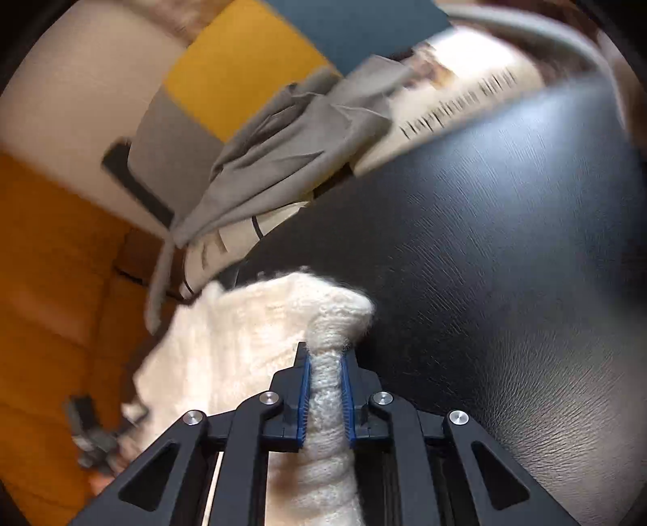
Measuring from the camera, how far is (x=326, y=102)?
460 millimetres

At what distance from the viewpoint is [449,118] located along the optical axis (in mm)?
323

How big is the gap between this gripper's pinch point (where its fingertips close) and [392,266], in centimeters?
7.2

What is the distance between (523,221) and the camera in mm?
107

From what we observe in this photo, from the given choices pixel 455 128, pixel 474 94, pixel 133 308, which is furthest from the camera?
pixel 133 308

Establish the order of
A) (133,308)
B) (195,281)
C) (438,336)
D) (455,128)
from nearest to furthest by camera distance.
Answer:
(438,336)
(455,128)
(195,281)
(133,308)

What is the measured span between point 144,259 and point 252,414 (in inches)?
56.04

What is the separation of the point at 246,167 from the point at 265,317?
0.50 metres

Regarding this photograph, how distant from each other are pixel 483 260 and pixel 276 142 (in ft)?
1.76

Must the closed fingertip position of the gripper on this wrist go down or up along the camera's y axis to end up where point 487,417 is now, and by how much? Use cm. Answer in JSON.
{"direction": "down", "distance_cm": 3.0}

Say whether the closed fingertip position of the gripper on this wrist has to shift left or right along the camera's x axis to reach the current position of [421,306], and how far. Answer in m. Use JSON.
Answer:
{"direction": "right", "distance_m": 0.056}

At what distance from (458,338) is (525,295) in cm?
4.4

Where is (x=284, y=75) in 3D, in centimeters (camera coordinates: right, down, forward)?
(-9.7, -52.8, 46.8)

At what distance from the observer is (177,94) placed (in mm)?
483

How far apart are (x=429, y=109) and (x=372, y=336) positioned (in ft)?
1.34

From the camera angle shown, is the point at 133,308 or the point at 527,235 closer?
the point at 527,235

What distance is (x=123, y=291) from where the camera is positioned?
0.94 metres

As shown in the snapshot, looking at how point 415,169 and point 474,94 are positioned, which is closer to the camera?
point 415,169

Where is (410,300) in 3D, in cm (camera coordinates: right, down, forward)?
(5.3, 1.0, 14.4)

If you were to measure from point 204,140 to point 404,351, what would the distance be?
780 mm

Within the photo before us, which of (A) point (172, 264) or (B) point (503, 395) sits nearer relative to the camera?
(B) point (503, 395)

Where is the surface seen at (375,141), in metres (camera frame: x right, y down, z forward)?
(0.094, -0.253, 0.386)

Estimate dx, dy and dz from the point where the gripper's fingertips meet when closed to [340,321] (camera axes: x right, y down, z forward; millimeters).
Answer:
(8, -16, 3)

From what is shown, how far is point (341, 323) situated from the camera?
0.432 feet

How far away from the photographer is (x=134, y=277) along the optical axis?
1017 millimetres

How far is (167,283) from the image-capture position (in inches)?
27.67

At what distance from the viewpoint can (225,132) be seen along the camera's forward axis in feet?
1.93
